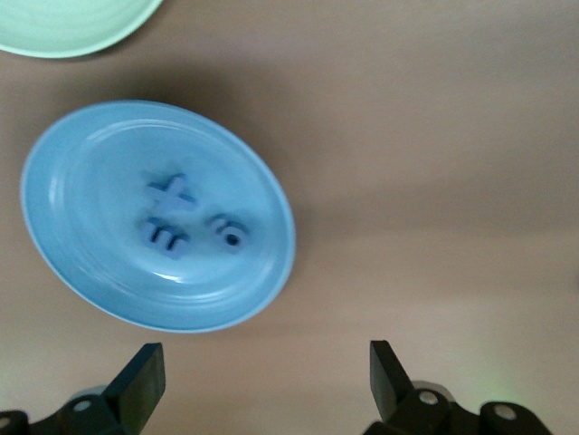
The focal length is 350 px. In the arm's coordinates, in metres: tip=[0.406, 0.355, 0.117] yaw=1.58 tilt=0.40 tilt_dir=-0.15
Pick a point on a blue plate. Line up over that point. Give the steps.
Blue plate: pixel (156, 213)
Going straight down, the gripper lands at: (284, 230)
Gap right in the image ~ -0.100 m
Gap up in the image ~ 0.006 m
Image right, in the arm's axes = (cos(yaw), sin(yaw)) = (cos(1.58), sin(1.58)) = (-0.009, 1.000)
Image up, in the arm's axes = (-sin(yaw), cos(yaw)) = (-1.000, -0.009)
Move = gap right * image right + gap up * image up = -0.100 * (-0.009, 1.000) + 0.006 * (-1.000, -0.009) = (-0.005, -0.100) m
Target = tip + move = (0.406, 0.355) + (-0.005, -0.100) = (0.401, 0.255) m
Distance to move = sqrt((-0.005)**2 + (-0.100)**2) = 0.100 m
Lined up before the move (within 0.02 m)? 0.100 >= 0.02, so no
